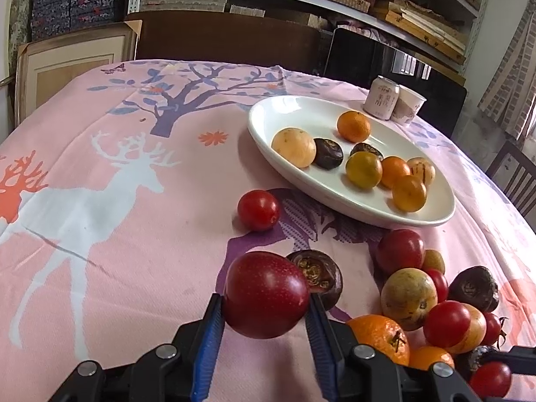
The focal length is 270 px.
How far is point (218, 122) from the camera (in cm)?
30.8
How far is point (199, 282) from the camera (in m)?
0.157
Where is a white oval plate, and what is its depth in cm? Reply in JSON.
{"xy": [266, 121], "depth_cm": 28.4}
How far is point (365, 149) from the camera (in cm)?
27.7
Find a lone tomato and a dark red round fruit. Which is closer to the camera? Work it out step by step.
Lone tomato: at (258, 210), depth ≈ 18.3 cm
Dark red round fruit: at (264, 284), depth ≈ 10.2 cm
Depths: 10.2 < 18.3
Answer: dark red round fruit
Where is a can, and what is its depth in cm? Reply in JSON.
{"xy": [381, 99], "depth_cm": 47.6}
